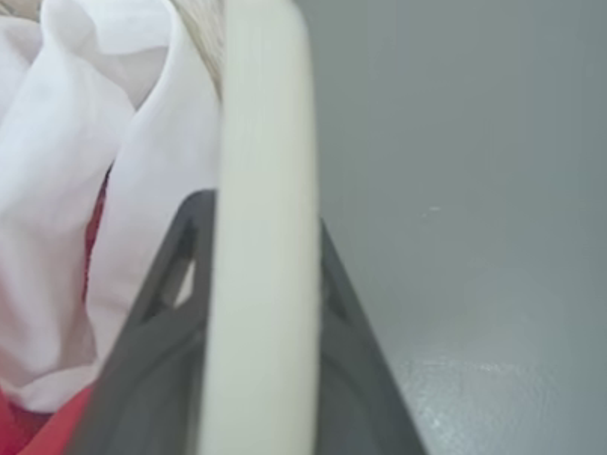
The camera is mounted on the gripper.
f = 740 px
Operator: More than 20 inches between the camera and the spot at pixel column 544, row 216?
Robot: No.
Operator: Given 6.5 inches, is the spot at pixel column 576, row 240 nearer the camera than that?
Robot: No.
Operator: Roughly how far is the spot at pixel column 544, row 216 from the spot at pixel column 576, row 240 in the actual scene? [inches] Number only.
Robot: 0.4
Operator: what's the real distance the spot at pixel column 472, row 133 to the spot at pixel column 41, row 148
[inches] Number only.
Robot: 5.0
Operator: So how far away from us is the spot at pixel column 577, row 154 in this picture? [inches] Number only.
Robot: 8.5
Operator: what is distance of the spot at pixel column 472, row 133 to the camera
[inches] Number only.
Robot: 8.7
